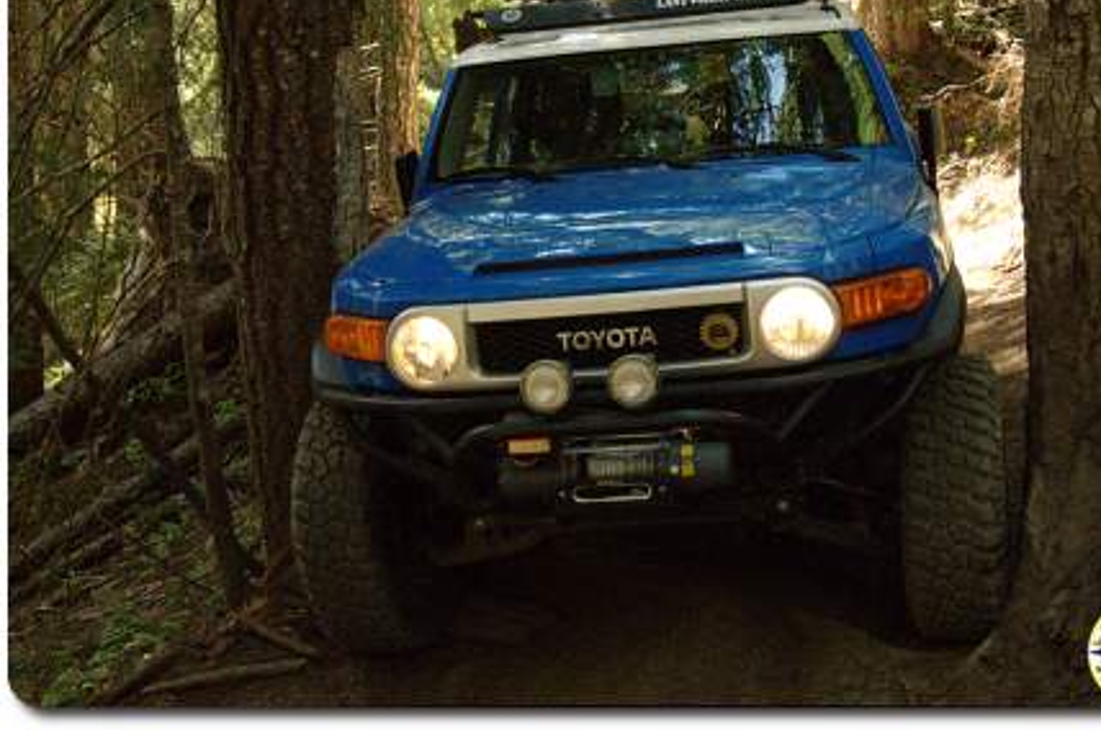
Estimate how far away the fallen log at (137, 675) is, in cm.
461.5
